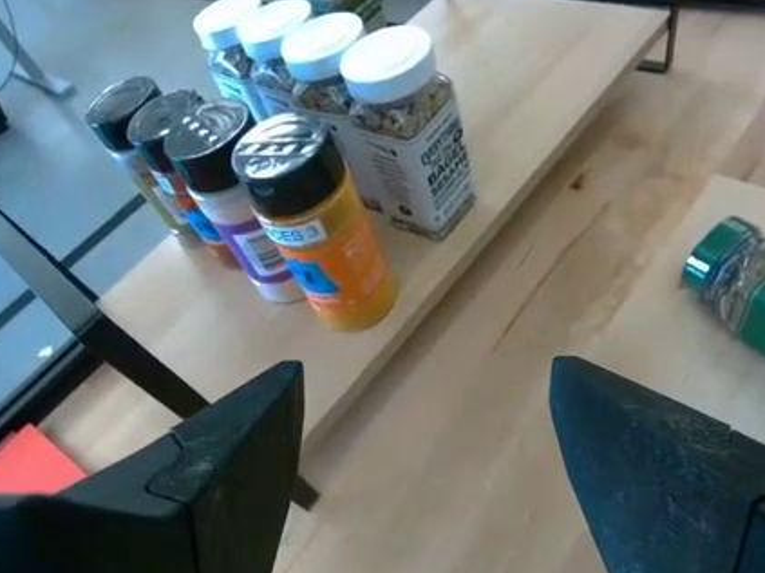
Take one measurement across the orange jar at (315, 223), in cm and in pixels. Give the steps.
Real size ≈ 4.2 cm
Opposite edges: (275, 243), (360, 203)
Apparent size = √((360 − 275)² + (243 − 203)²) = 94 px
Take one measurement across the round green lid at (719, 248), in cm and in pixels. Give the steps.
Real size ≈ 4.2 cm
Opposite edges: (684, 284), (746, 221)
Apparent size = √((746 − 684)² + (284 − 221)²) = 88 px
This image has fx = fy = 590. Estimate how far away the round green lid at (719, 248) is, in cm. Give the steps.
Depth = focal length × real size ÷ apparent size = 590 × 4.2 ÷ 88 = 28.2 cm
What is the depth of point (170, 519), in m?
0.055
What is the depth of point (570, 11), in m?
0.435
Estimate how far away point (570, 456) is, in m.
0.097
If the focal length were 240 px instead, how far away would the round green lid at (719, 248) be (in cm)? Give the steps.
Depth = focal length × real size ÷ apparent size = 240 × 4.2 ÷ 88 = 11.5 cm
